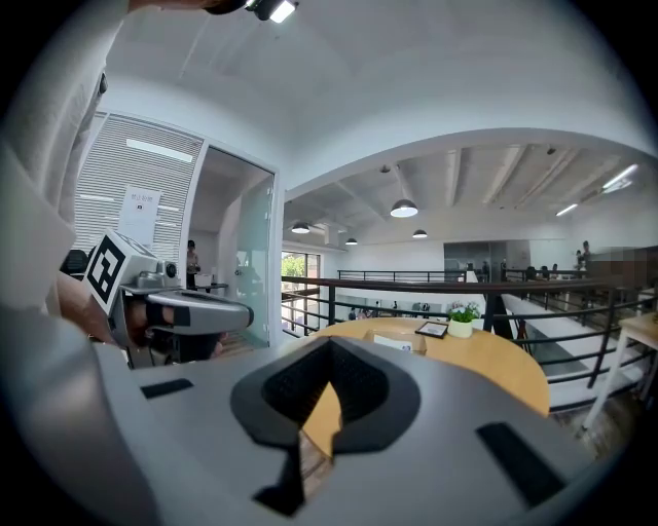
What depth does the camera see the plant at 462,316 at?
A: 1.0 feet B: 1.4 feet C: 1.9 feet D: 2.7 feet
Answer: C: 1.9 feet
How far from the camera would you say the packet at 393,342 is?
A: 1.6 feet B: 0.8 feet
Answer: A: 1.6 feet
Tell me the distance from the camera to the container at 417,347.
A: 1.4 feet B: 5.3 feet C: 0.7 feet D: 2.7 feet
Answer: A: 1.4 feet
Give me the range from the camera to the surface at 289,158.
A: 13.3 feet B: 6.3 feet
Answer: B: 6.3 feet
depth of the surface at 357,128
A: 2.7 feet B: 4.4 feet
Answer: B: 4.4 feet
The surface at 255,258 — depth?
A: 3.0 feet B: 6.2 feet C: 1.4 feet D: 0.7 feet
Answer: B: 6.2 feet
